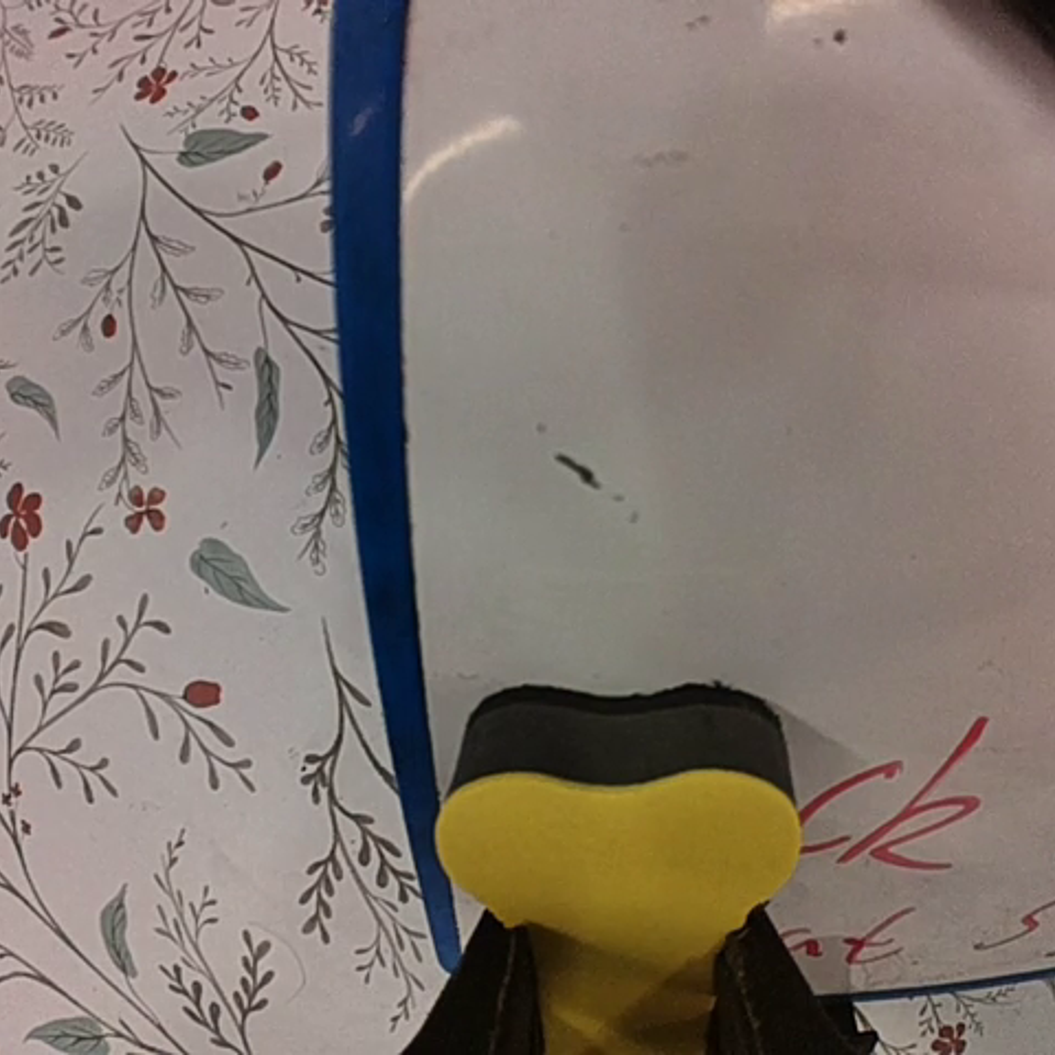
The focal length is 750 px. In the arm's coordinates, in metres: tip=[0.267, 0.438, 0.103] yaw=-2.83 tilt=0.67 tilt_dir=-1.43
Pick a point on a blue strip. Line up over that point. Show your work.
Blue strip: pixel (370, 390)
Spot straight below the gripper: (625, 908)
Error right in the image: about -0.027 m
Error up in the image: about 0.056 m
Image right, in the arm's axes = (cos(yaw), sin(yaw)) = (cos(-2.83), sin(-2.83)) = (-0.952, -0.307)
Image up, in the arm's axes = (-sin(yaw), cos(yaw)) = (0.307, -0.952)
Move = error right * image right + error up * image up = -0.027 * (-0.952, -0.307) + 0.056 * (0.307, -0.952) = (0.043, -0.045) m
Target = tip + move = (0.267, 0.438) + (0.043, -0.045) = (0.310, 0.393) m
Distance to move = sqrt(0.043^2 + (-0.045)^2) = 0.062 m
Lined up to begin with (within 0.02 m)? 0.062 >= 0.02, so no
